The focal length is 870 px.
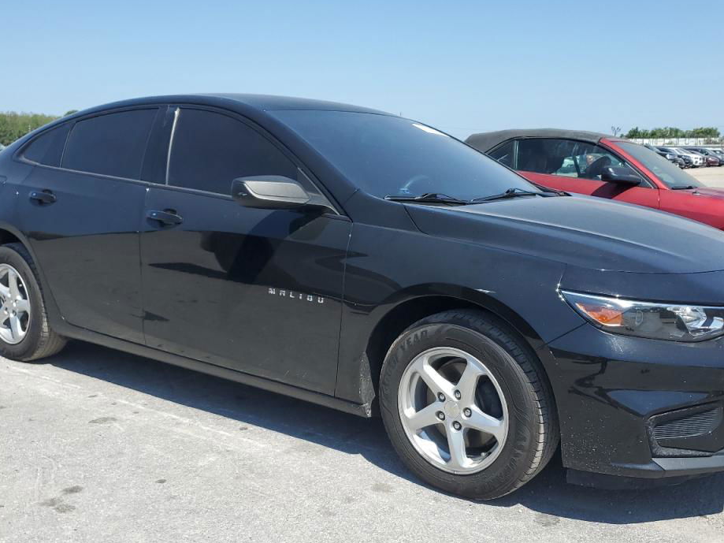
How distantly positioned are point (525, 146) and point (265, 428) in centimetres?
514

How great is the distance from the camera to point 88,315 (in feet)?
15.9

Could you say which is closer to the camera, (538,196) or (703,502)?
(703,502)

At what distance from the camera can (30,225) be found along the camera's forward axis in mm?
5131

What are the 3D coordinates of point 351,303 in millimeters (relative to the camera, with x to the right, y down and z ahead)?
(-43, 137, 3676)

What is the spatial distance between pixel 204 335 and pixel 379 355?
967 millimetres

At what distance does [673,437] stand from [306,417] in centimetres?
199

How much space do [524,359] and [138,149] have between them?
2.55 metres

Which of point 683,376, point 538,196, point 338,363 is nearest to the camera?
point 683,376

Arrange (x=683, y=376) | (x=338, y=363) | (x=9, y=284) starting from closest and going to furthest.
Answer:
(x=683, y=376) → (x=338, y=363) → (x=9, y=284)

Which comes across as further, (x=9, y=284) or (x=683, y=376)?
(x=9, y=284)

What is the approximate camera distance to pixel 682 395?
121 inches

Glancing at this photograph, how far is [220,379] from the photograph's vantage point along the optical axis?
5157mm

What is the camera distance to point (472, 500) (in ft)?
11.3

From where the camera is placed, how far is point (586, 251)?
3.30 meters

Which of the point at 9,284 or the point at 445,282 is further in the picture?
the point at 9,284

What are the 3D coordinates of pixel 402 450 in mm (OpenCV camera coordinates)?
(169, 750, 3621)

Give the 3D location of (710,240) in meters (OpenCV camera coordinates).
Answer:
(1.54, -0.14, 3.80)

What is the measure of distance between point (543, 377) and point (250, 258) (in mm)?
1491

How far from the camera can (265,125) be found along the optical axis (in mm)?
4205

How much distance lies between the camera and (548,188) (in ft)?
15.9

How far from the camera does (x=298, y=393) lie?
3949mm

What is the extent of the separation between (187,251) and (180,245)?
0.06 m
